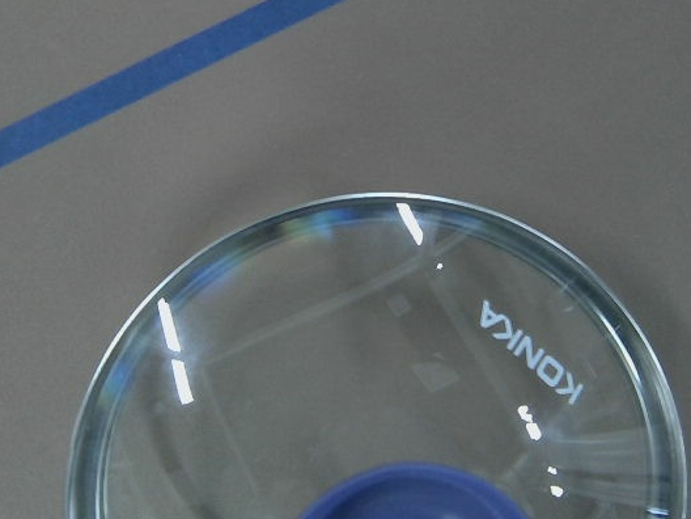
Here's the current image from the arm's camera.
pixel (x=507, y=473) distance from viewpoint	21 centimetres
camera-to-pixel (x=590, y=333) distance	20 centimetres
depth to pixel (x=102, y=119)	19 centimetres
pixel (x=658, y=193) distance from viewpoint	21 centimetres
